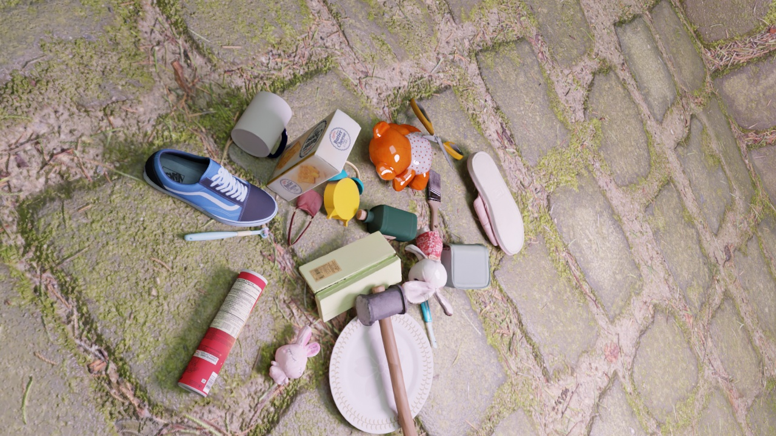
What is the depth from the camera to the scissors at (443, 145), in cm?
130.4
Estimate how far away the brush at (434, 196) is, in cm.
130.3
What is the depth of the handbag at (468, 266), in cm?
127.3
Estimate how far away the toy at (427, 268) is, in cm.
119.0
